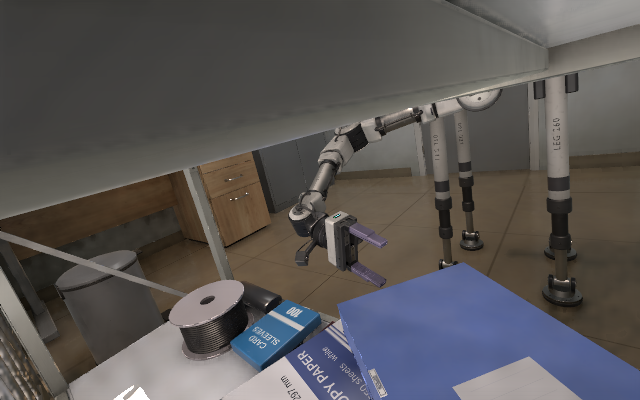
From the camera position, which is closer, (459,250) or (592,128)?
(459,250)

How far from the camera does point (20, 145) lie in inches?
0.58

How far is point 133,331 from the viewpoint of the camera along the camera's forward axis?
1.045 metres

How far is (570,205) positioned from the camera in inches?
31.82

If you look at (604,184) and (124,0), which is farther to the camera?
(604,184)

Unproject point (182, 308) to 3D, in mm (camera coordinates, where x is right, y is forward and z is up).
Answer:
(-346, 725, -273)

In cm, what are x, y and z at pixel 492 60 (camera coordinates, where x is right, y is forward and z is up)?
(5.9, 9.9, 4.8)

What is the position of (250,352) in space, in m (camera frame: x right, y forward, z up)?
(-0.151, 0.626, -0.331)

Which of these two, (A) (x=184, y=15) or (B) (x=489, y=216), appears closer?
(A) (x=184, y=15)

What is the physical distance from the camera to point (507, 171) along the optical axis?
89.30 inches

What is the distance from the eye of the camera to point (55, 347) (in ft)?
4.179

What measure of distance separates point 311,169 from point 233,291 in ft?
7.280

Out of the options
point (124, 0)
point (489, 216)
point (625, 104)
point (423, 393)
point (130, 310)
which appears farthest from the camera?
point (625, 104)

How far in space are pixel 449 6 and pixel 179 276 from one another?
1929 millimetres

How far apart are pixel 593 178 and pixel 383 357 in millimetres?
2151

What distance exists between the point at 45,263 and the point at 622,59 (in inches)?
100.13

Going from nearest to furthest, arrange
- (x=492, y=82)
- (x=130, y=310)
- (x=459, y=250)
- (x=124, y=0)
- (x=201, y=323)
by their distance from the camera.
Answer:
(x=124, y=0)
(x=492, y=82)
(x=201, y=323)
(x=130, y=310)
(x=459, y=250)

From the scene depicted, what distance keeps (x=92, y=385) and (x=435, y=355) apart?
79.1cm

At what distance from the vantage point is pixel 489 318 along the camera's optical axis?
0.376m

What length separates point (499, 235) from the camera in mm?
1359

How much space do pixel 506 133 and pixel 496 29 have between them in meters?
2.534

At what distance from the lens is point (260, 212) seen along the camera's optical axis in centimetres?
214.9

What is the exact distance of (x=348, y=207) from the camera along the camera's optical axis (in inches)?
89.68
